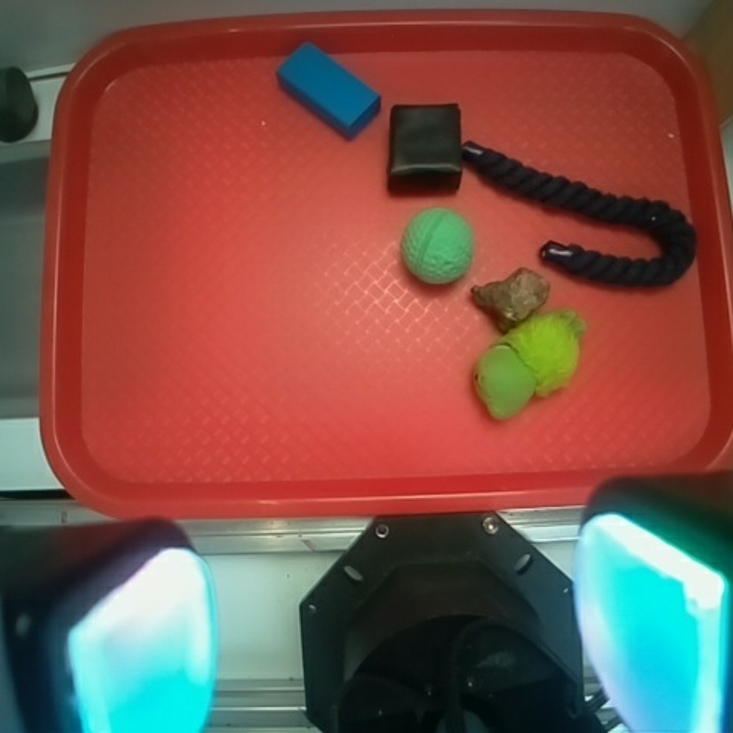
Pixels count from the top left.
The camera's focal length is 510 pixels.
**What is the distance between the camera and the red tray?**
about 300 mm

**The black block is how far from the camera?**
about 301 mm

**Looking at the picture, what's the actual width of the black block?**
about 42 mm

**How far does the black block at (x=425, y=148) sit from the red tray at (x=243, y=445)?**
about 209 mm

